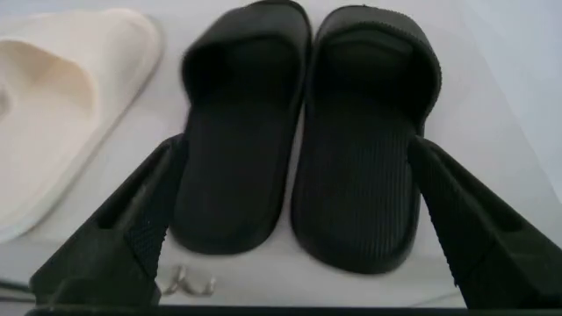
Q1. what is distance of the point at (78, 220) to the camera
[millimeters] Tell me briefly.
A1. 258 mm or so.

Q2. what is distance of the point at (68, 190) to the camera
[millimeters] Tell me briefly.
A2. 276 mm or so.

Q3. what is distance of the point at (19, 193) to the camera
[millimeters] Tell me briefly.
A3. 264 mm or so.

